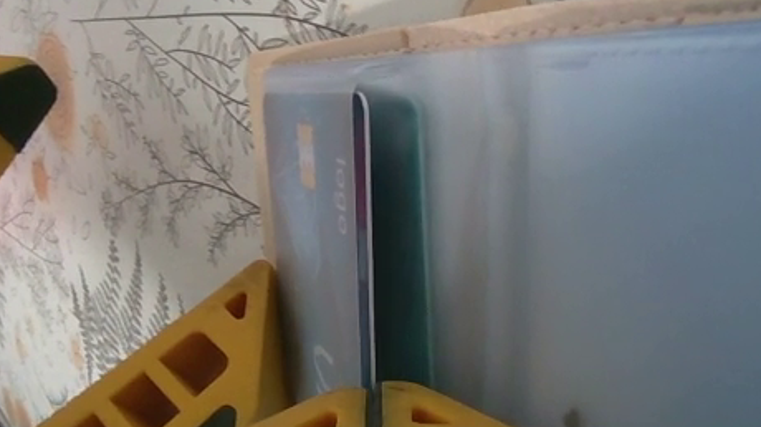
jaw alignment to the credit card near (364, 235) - 0.2 cm left; 1.8 cm up.
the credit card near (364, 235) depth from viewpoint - 10.6 cm.
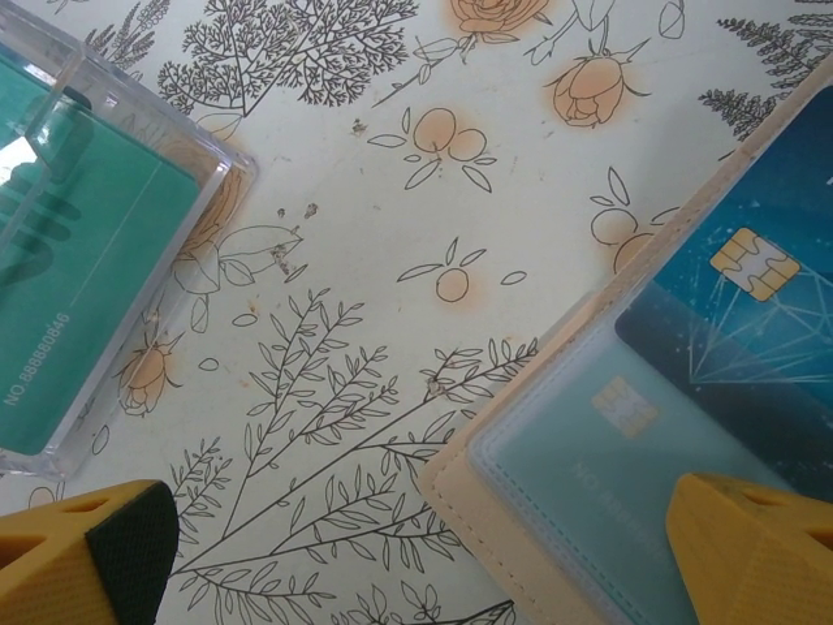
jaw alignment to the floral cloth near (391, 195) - 0.8 cm left; 4.2 cm up.
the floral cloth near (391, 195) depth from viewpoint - 13.4 cm.
